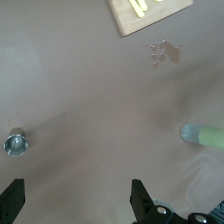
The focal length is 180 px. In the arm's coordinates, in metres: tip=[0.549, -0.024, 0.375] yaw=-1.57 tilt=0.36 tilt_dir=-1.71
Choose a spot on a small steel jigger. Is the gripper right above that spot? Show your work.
Small steel jigger: pixel (15, 144)
Spot straight below the gripper: (40, 119)
Error right in the image ~ -0.071 m
Error up in the image ~ -0.057 m
Image right, in the arm's axes = (cos(yaw), sin(yaw)) = (cos(-1.57), sin(-1.57)) = (0.001, -1.000)
Image up, in the arm's axes = (-sin(yaw), cos(yaw)) = (1.000, 0.001)
Move = error right * image right + error up * image up = -0.071 * (0.001, -1.000) + (-0.057) * (1.000, 0.001) = (-0.057, 0.071) m
Target = tip + move = (0.549, -0.024) + (-0.057, 0.071) = (0.492, 0.047) m
Length of the move = sqrt((-0.057)**2 + 0.071**2) = 0.091 m
Lined up (within 0.02 m)? 0.091 >= 0.02, so no
